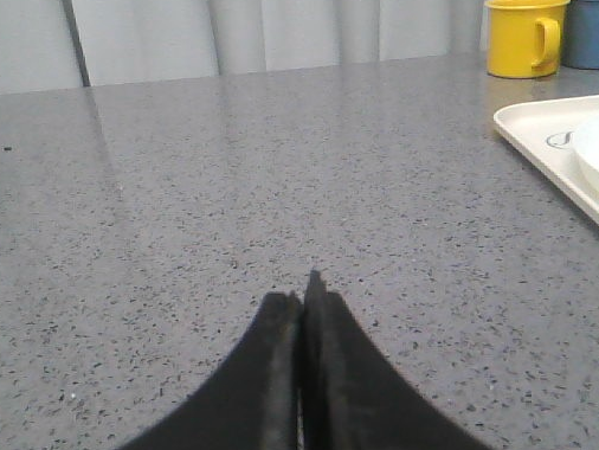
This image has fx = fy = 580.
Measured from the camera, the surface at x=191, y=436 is 2.6 inches away.
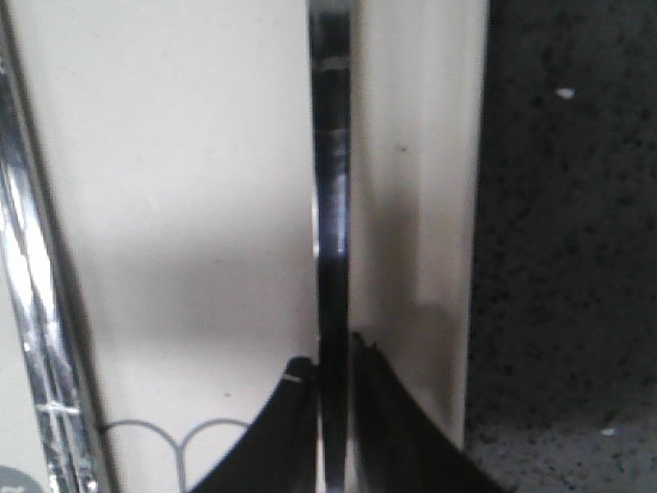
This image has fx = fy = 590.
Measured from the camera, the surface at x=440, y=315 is 4.9 inches away.
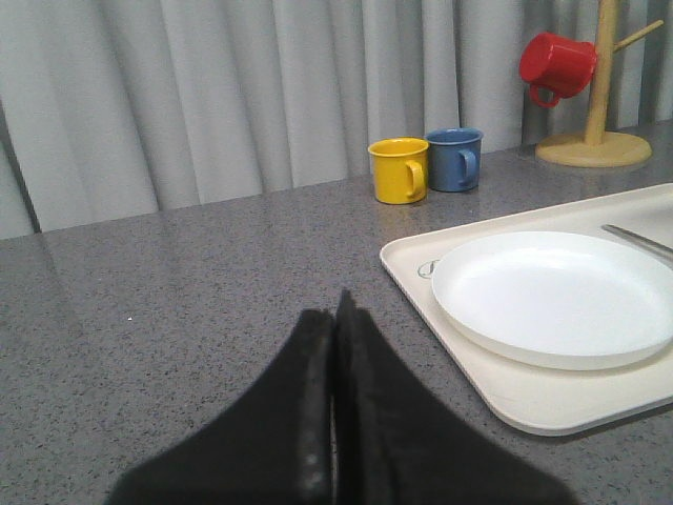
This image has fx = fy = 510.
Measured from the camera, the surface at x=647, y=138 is 32.1 inches away.
